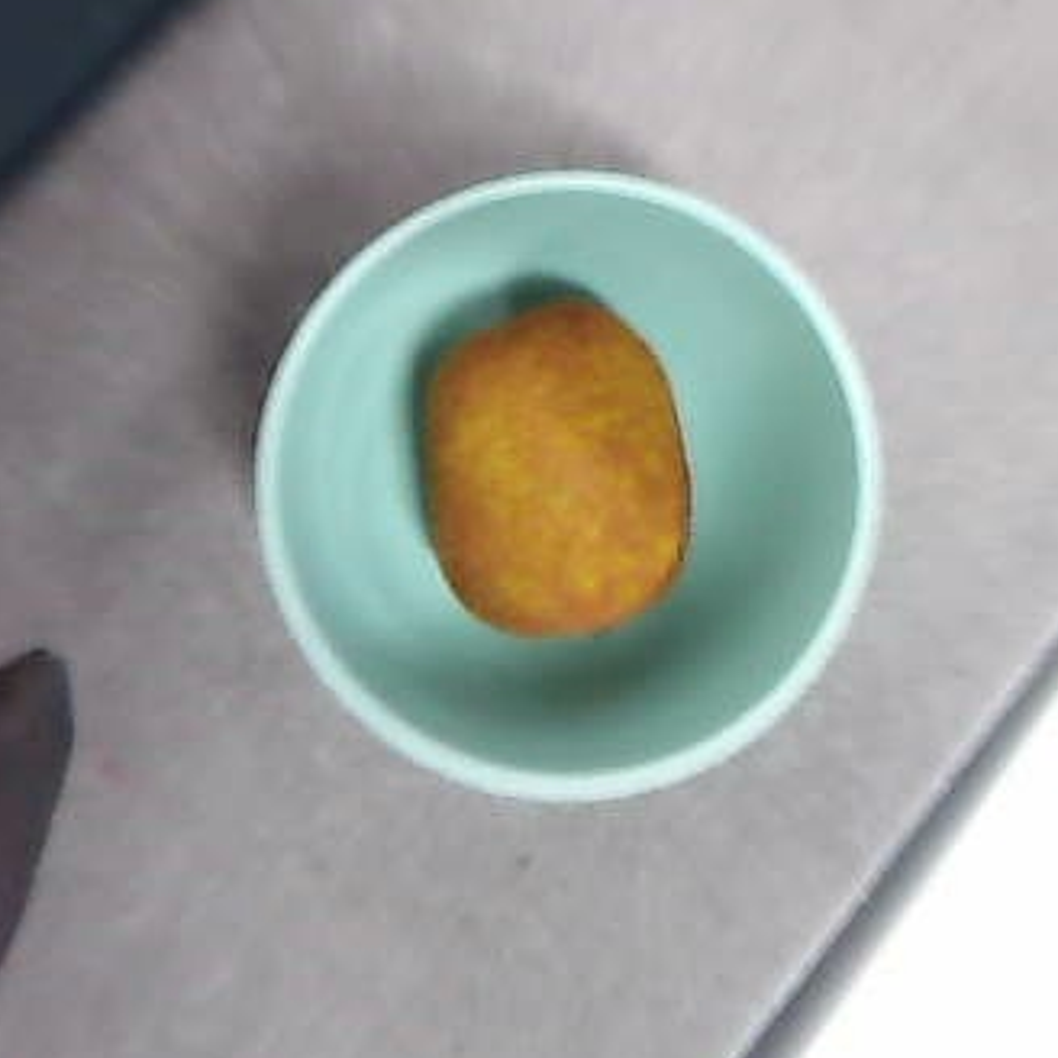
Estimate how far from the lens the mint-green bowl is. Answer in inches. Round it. 12 inches.
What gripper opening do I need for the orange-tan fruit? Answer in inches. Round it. 2 inches.
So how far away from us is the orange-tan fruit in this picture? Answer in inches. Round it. 12 inches.
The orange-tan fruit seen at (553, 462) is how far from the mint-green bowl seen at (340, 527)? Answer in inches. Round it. 2 inches.
